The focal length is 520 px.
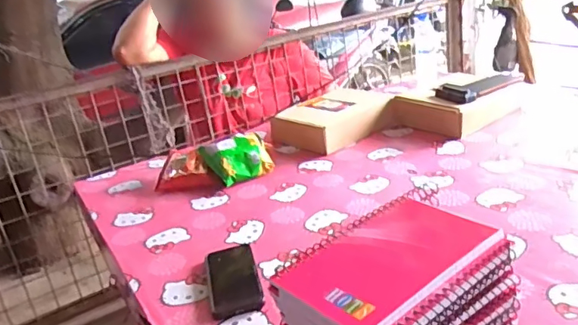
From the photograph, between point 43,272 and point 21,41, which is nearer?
point 43,272

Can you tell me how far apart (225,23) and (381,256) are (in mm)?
1391

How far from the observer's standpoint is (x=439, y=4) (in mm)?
1814

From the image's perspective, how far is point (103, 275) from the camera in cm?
146.0

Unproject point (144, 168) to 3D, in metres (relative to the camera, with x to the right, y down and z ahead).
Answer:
(-0.365, 0.015, 1.342)

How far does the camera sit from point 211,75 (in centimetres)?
146.0

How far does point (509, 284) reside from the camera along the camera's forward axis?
331 mm

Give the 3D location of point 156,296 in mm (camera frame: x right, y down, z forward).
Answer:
(-199, 203, 809)

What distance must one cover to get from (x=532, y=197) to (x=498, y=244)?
0.67 metres

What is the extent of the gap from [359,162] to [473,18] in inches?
41.58

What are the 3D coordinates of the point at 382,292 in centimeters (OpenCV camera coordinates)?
(5.3, 7.3, 29.3)

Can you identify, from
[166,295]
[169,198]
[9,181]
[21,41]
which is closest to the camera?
[166,295]

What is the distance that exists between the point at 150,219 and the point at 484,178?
26.23 inches

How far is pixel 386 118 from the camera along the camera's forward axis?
4.397 ft

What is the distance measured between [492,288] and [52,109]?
3.883ft

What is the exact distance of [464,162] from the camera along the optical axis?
1085 mm

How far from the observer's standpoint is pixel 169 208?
108.9 centimetres

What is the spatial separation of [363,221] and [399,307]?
0.10m

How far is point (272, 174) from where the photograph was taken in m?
1.16

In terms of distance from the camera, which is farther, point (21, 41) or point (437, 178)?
point (21, 41)

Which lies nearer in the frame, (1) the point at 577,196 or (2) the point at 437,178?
(1) the point at 577,196

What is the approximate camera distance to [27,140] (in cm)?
125.4

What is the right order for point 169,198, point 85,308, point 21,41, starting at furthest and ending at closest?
point 21,41 > point 85,308 > point 169,198
